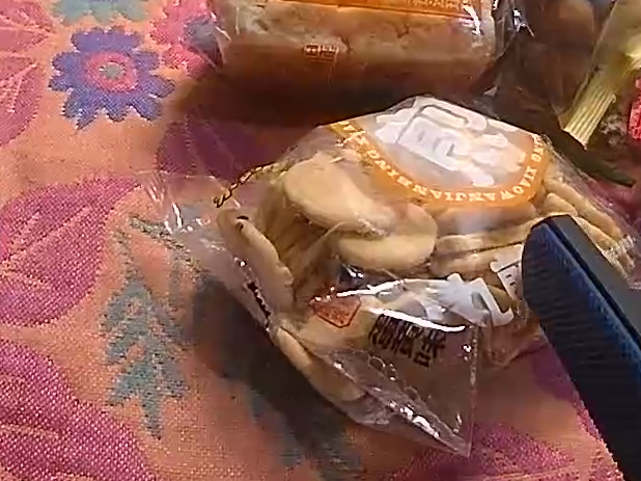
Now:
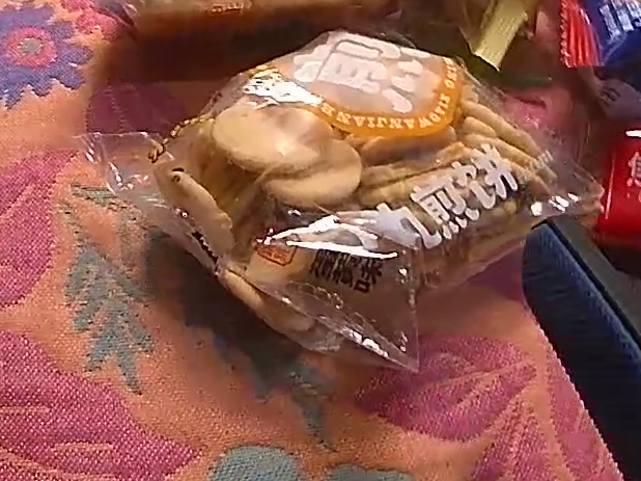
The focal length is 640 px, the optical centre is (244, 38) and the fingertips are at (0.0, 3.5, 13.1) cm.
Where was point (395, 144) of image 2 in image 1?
[473, 215]
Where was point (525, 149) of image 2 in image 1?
[607, 231]
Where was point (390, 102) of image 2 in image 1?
[470, 178]
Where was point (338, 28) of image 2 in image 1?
[427, 94]
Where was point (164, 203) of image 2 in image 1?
[223, 249]
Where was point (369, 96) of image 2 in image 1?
[449, 172]
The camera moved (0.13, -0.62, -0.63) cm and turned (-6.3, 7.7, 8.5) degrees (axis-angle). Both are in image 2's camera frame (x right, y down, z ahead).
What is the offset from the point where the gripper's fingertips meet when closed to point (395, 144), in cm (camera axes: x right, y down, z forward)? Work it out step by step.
In image 1: (473, 215)
Lens distortion: too large to triangulate
Estimated depth: about 13.5 cm
Right of the camera = (x - centre x) * depth / focal length = (395 - 244) * 13.5 / 640 = 3.2 cm
Down from the camera = (y - centre y) * depth / focal length = (144 - 38) * 13.5 / 640 = 2.2 cm
From the fingertips = (right, down, depth) - fingertips = (3.2, 2.2, 13.5) - (0.0, 3.5, 13.1) = (3.2, -1.3, 0.4) cm
Between the fingers? maybe
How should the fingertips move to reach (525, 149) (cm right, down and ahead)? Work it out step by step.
In image 1: (607, 231)
Lens distortion: too large to triangulate
Estimated depth: about 14.3 cm
Right of the camera: about 6.8 cm
Down from the camera: about 2.7 cm
From the fingertips = (right, down, depth) - fingertips = (6.8, 2.7, 14.3) - (0.0, 3.5, 13.1) = (6.8, -0.8, 1.2) cm
Between the fingers? no
